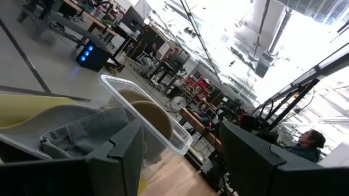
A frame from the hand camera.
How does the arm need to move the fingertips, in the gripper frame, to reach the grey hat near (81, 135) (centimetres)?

18.3 cm left; 11.7 cm down; 18.4 cm forward

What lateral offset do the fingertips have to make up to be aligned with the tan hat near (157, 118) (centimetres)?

5.7 cm left

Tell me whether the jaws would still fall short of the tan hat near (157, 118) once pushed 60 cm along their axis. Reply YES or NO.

NO

